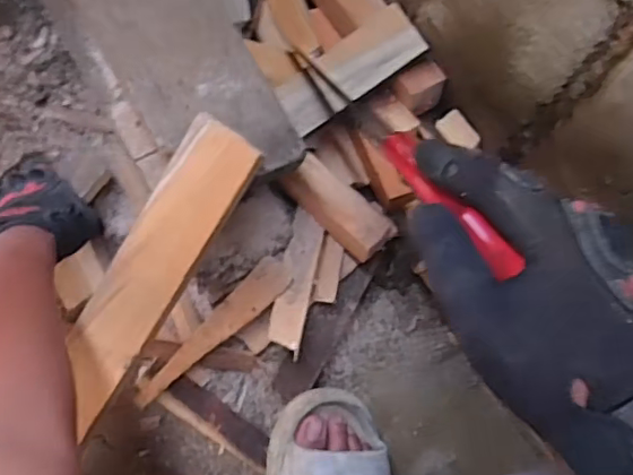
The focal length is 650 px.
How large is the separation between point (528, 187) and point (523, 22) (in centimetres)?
19.2

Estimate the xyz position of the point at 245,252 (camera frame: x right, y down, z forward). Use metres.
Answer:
(-0.070, 0.015, 0.641)

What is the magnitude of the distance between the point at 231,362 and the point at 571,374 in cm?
48.2

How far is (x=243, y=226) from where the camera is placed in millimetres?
645

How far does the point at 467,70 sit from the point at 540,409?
0.38 metres

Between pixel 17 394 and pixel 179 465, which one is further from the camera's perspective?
pixel 179 465

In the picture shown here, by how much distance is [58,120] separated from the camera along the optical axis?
29.82 inches

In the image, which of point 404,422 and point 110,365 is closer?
point 110,365

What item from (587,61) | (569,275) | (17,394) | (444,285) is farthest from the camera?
(587,61)

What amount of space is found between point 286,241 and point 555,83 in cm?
30.3

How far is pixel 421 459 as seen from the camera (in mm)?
698

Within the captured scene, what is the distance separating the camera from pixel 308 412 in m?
0.62

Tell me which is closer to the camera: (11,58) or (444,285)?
(444,285)

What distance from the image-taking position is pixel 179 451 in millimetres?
704

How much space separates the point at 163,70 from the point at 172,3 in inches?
2.55

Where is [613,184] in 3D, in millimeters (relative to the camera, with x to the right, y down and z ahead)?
(220, -39, 481)

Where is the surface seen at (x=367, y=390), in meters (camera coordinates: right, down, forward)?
(0.056, 0.168, 0.711)

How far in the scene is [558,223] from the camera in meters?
0.28

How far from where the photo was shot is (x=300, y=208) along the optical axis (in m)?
0.68

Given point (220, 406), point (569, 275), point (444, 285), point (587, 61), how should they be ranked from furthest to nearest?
1. point (220, 406)
2. point (587, 61)
3. point (444, 285)
4. point (569, 275)

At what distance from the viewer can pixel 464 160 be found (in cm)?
32.5

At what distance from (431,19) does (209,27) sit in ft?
0.66

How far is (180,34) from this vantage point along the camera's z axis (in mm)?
541
